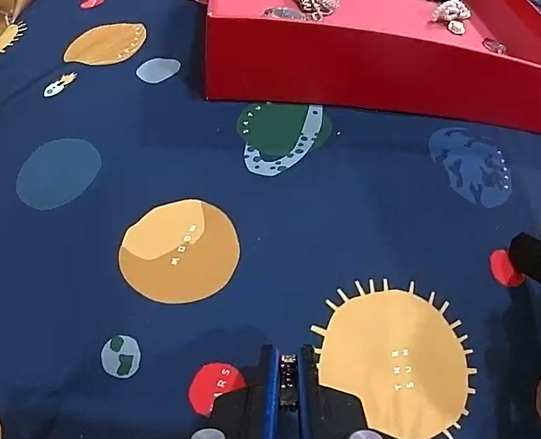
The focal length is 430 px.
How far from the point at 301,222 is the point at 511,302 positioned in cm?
10.1

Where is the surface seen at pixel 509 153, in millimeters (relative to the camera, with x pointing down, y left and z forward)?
(-40, -138, 219)

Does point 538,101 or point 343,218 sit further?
point 538,101

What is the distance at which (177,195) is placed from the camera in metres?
0.17

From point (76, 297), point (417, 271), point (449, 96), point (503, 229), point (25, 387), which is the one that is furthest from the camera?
point (449, 96)

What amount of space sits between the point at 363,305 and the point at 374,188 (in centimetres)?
5.9

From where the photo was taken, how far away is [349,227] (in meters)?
0.18

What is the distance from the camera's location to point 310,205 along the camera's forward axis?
0.588 ft

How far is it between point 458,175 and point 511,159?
0.155ft

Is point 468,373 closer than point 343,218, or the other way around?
point 468,373

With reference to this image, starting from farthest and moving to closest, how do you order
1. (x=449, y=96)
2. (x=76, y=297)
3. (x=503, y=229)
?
(x=449, y=96) > (x=503, y=229) > (x=76, y=297)

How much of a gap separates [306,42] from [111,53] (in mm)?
122

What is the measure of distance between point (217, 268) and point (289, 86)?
0.324ft

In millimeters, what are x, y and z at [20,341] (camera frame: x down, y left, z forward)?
(42, 90, 131)

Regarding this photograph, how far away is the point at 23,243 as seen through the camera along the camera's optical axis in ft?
0.50

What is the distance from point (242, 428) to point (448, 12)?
33.2cm

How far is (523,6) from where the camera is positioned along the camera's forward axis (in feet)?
0.88

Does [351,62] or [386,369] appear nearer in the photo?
[386,369]

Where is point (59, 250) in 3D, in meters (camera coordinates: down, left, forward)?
(0.011, 0.083, 0.153)

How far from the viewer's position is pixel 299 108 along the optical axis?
214mm

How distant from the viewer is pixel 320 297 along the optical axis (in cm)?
15.7

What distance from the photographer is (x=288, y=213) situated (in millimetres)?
176

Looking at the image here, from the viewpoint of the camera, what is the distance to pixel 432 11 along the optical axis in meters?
0.32
